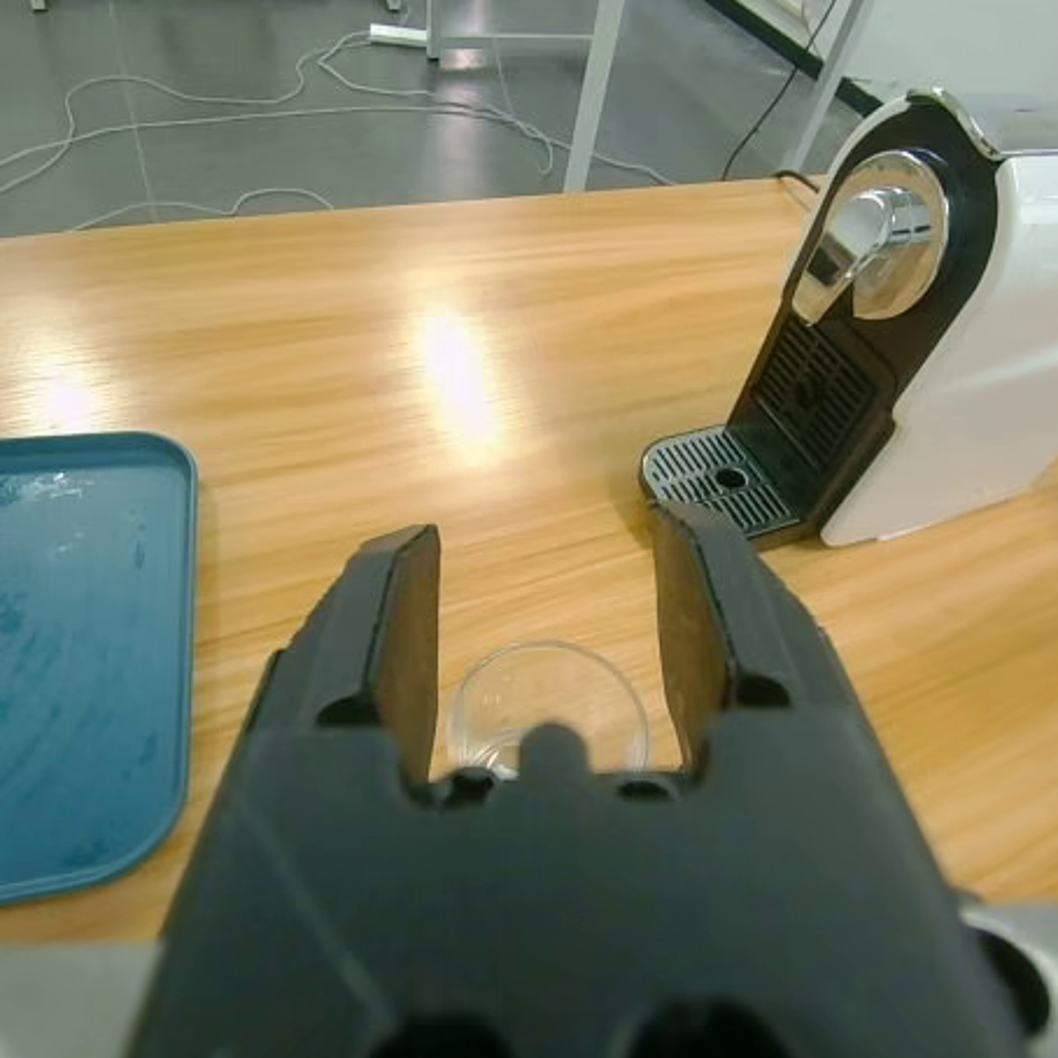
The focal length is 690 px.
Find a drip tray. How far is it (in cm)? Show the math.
Location: (702, 469)
Edge pixels: (651, 448), (783, 499)
Apparent span = sqrt((783 - 651)^2 + (499 - 448)^2) = 142 px
Real span: about 8.2 cm
Depth = focal length * real span / apparent span = 690 * 8.2 / 142 = 39.8 cm
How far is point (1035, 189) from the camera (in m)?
0.250
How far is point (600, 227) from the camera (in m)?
0.595
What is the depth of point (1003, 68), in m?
2.314
